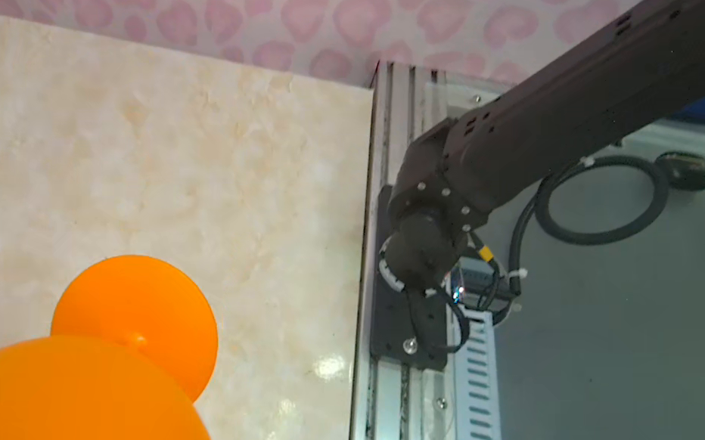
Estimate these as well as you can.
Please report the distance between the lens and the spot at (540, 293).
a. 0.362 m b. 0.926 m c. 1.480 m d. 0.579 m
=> d
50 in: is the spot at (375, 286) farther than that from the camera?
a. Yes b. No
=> b
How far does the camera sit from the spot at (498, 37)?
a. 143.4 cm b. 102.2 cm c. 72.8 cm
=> c
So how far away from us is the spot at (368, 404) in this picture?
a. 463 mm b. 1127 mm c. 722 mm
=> a
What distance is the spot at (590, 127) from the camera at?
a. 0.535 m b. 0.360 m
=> b
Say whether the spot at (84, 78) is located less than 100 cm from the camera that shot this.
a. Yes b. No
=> a
